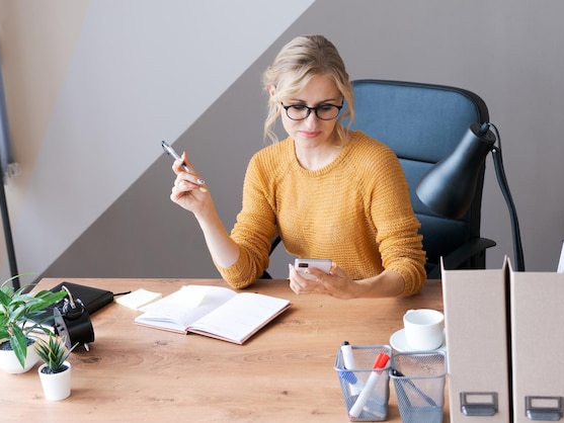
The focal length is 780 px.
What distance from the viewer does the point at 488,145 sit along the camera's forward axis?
1478mm

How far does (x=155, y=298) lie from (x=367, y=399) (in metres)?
0.74

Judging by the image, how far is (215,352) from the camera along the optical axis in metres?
1.61

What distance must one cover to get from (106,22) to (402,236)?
1.77 meters

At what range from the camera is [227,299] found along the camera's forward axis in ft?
6.15

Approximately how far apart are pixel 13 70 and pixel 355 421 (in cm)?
237

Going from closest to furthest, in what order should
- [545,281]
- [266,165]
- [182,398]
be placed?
[545,281]
[182,398]
[266,165]

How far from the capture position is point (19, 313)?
5.00 ft

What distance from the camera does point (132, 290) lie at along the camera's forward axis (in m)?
1.96

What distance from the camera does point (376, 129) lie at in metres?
2.33

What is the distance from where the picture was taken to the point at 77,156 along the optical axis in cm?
323

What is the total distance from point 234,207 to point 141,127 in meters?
0.51

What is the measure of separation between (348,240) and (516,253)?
642 millimetres

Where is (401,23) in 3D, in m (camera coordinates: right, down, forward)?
(0.46, -0.73, 3.01)

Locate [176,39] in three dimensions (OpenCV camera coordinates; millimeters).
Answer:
(-423, -689, 3116)

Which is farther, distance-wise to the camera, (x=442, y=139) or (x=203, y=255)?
(x=203, y=255)

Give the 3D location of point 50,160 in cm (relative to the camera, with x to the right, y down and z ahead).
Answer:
(-97, -21, 323)

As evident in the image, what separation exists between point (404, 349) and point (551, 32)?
1857 millimetres

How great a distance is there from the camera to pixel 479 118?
2.14 meters

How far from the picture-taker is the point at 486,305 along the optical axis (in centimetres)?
123

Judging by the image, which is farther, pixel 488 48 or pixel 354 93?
pixel 488 48

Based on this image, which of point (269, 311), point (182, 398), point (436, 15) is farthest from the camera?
point (436, 15)

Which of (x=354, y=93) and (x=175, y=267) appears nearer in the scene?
(x=354, y=93)
